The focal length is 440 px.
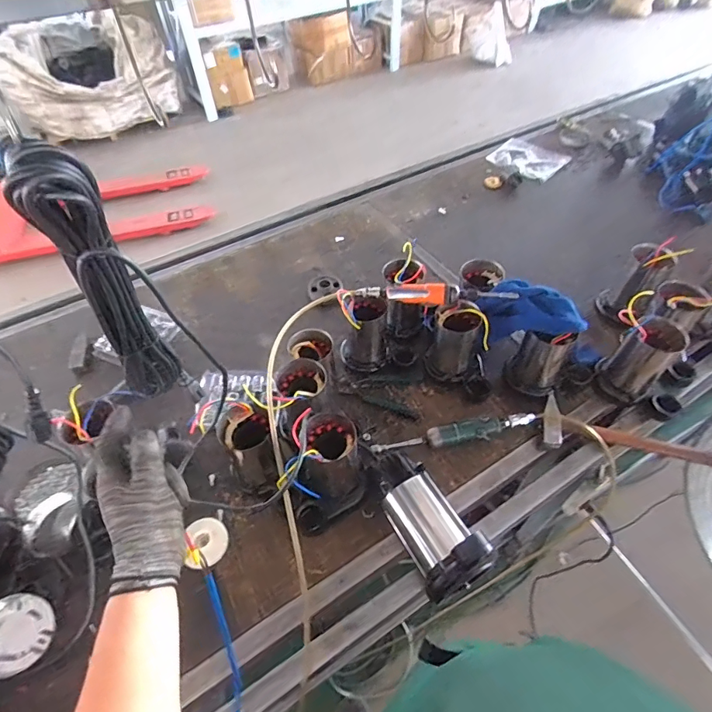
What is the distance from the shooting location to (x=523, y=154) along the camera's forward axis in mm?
1626

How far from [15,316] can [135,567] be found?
3.867ft

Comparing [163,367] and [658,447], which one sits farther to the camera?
[658,447]

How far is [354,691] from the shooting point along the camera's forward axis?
1.236 metres

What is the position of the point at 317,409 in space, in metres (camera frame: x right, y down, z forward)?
(-0.072, 0.099, 0.824)

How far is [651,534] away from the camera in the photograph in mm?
1280

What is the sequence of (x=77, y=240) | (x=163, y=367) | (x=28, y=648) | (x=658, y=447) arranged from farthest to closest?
(x=658, y=447) > (x=28, y=648) > (x=163, y=367) > (x=77, y=240)

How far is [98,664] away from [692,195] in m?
1.807

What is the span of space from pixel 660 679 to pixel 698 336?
88.6cm

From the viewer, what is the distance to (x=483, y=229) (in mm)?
1434

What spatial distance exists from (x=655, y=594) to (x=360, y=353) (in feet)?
3.622

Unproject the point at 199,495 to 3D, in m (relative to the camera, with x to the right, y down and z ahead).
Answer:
(-0.292, 0.262, 0.825)

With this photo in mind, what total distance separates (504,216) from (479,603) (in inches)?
48.00

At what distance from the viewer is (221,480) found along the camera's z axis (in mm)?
854

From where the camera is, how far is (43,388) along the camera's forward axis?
1.058 m

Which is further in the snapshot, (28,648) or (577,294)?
(577,294)

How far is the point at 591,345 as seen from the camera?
1047 millimetres

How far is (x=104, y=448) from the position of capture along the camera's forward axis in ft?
1.461

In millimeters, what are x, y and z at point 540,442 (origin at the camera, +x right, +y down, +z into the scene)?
(360, 169, 862)

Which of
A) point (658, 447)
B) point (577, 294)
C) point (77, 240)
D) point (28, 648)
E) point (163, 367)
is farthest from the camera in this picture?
point (577, 294)

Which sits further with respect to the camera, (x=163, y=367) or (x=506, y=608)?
(x=506, y=608)

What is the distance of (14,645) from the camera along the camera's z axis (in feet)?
2.169

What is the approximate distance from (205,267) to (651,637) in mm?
1580
